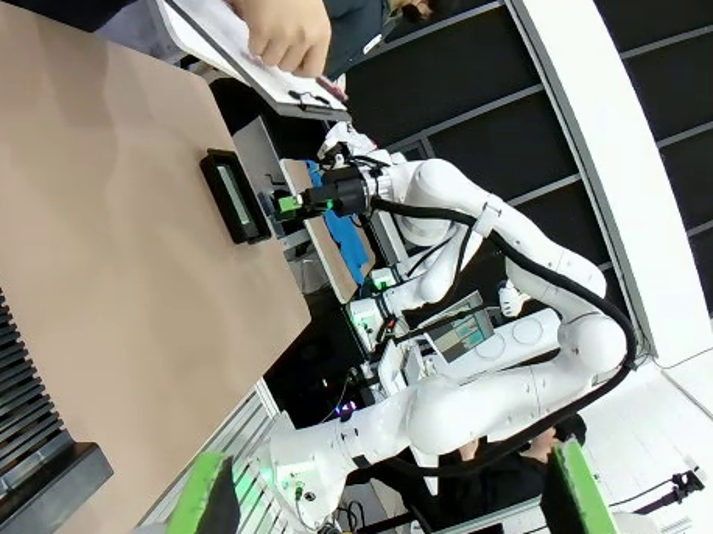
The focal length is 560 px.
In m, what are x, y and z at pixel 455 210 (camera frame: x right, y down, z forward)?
(0.173, -0.100, 0.979)

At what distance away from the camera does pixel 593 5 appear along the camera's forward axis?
162.96 inches

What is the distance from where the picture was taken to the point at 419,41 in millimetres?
4698

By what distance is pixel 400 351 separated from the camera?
2549 mm

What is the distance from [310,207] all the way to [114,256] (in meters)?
0.47

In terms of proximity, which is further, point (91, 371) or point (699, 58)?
point (699, 58)

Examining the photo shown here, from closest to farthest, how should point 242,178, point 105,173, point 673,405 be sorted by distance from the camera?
point 105,173 < point 242,178 < point 673,405

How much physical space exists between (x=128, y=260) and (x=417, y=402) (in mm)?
587

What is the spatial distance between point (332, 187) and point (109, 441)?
652mm

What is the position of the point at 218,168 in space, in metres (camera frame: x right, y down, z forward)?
(-0.251, -0.179, 0.997)

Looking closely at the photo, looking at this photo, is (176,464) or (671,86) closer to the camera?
(176,464)

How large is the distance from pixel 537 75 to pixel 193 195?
445.1cm

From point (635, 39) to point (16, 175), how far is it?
16.962 feet

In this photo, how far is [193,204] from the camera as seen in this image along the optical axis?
2.937 ft

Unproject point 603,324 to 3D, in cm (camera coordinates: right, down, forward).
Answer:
(42.4, 9.6, 90.5)

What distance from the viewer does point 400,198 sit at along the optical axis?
3.321ft

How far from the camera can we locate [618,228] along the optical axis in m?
4.42

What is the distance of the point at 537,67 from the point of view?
4562 mm

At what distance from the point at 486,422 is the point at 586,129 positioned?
13.168 feet

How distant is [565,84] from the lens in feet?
14.07

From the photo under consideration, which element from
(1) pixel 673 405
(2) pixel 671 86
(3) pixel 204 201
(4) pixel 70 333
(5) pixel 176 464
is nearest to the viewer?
(4) pixel 70 333

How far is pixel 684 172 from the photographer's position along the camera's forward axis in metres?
4.50
